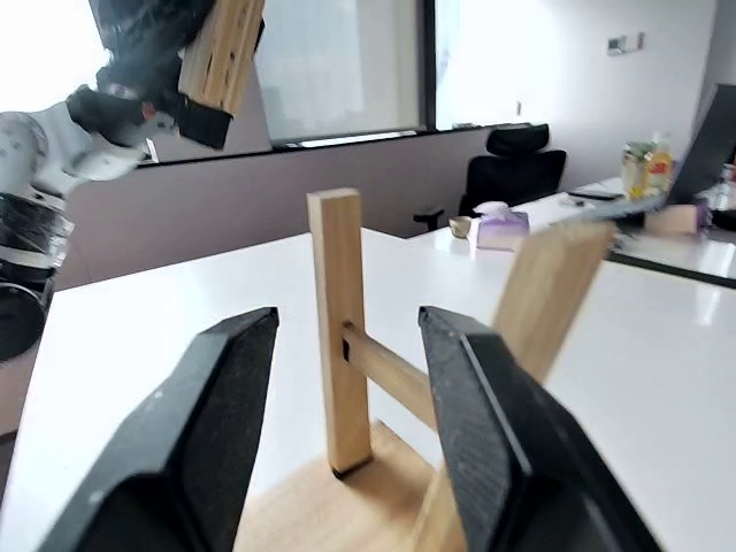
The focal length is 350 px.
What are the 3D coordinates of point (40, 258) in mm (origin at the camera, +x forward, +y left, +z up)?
(287, 265, 31)

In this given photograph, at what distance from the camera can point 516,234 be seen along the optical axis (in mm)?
756

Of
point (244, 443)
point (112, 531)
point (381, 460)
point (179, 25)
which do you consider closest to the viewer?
point (112, 531)

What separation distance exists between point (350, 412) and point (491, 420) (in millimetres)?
216

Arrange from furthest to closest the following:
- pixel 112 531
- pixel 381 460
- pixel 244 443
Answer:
1. pixel 381 460
2. pixel 244 443
3. pixel 112 531

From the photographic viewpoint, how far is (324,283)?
23.6 centimetres

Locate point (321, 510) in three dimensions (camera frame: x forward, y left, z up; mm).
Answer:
(244, 28, -149)

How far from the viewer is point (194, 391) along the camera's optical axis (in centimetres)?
6.2

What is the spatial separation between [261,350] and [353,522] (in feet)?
0.651

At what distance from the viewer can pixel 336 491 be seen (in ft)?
0.833

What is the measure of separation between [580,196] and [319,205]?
3.580ft

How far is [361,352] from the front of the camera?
0.762ft

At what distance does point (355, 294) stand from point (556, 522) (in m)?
0.204

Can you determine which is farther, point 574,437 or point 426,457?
point 426,457

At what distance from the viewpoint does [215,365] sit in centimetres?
6.8

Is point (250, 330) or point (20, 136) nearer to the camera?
point (250, 330)

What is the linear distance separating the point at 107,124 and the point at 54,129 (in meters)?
0.045

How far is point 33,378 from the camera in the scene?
43.9cm

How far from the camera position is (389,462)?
0.883 feet

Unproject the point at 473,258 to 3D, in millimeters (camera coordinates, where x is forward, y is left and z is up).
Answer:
(719, -230, 78)

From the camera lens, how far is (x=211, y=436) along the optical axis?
62 mm

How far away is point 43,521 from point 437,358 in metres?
0.369
